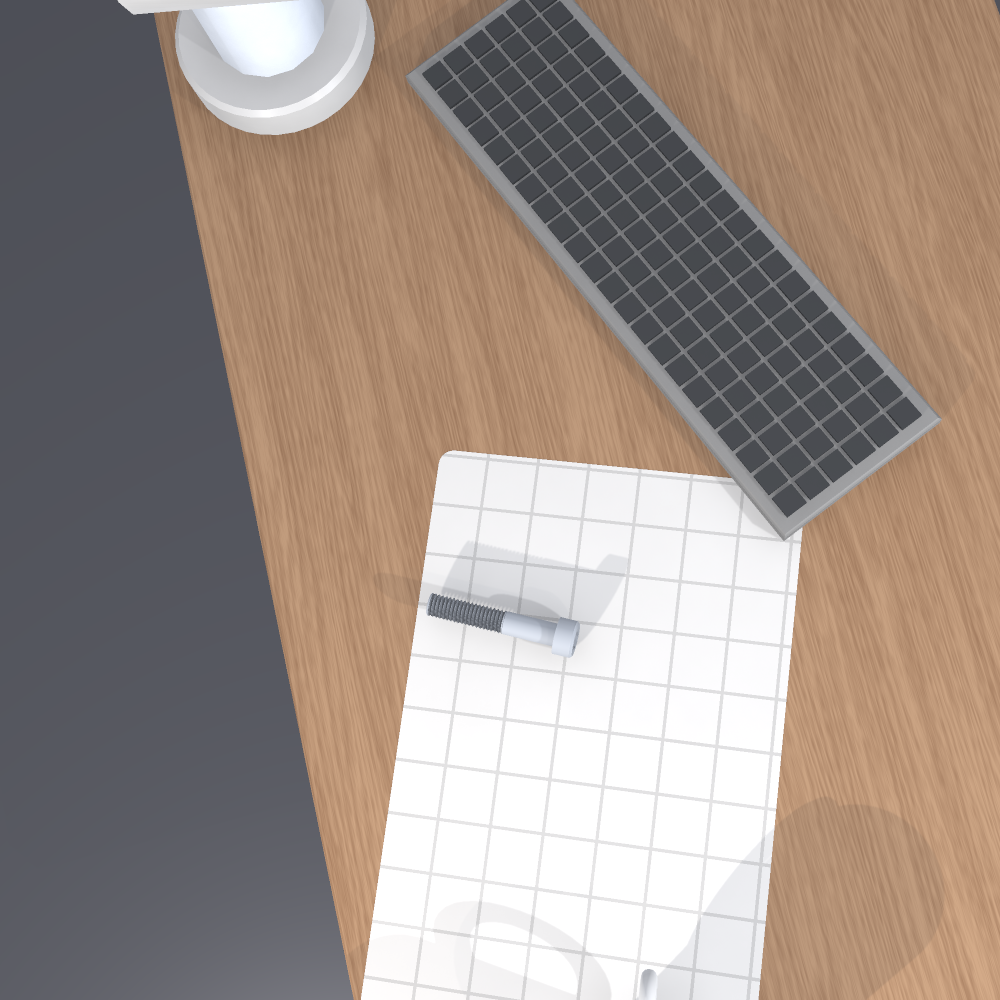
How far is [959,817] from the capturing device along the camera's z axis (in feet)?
2.971

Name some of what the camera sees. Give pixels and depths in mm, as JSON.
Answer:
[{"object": "keyboard", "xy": [674, 258], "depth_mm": 994}]

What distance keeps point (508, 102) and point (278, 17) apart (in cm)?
17.0

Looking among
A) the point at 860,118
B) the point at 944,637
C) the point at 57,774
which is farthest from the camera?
the point at 57,774

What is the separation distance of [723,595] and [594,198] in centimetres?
29.1

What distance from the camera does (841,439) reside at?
94.9 cm

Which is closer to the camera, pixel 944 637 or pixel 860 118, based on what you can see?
pixel 944 637

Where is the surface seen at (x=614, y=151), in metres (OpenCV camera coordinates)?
(0.080, -0.244, 1.013)

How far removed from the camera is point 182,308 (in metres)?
1.808

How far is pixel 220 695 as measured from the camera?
5.561 ft

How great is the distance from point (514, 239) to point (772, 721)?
37.9 centimetres

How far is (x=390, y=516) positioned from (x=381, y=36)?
0.365m

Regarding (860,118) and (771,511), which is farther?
(860,118)

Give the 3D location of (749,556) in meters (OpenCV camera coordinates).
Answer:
(0.165, 0.037, 0.957)

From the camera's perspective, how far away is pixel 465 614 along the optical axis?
95.5 centimetres

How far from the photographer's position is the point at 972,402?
96.0 centimetres

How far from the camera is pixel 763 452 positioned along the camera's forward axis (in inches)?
37.54

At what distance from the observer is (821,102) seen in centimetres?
101.9
